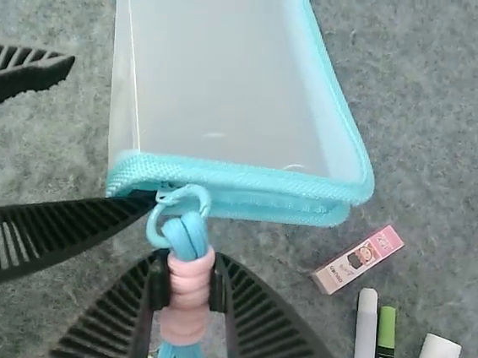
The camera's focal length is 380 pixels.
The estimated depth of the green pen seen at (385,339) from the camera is 245 mm.
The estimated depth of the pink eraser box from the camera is 242 mm.
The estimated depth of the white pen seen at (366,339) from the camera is 241 mm.
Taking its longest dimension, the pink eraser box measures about 61 mm.
